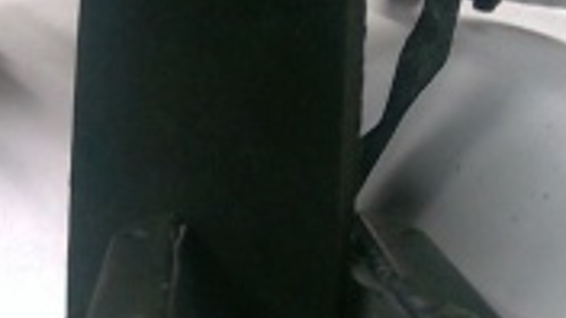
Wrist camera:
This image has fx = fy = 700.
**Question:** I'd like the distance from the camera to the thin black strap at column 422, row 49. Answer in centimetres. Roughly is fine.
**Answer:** 15 centimetres

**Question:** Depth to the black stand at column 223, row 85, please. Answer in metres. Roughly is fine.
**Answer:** 0.09 metres

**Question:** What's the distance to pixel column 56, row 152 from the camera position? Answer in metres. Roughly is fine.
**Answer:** 0.19 metres

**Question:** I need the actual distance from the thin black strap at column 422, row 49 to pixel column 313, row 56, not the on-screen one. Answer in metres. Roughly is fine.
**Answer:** 0.07 metres

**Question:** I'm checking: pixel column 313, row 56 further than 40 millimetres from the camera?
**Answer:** yes

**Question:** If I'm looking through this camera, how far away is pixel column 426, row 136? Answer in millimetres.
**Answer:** 159 millimetres

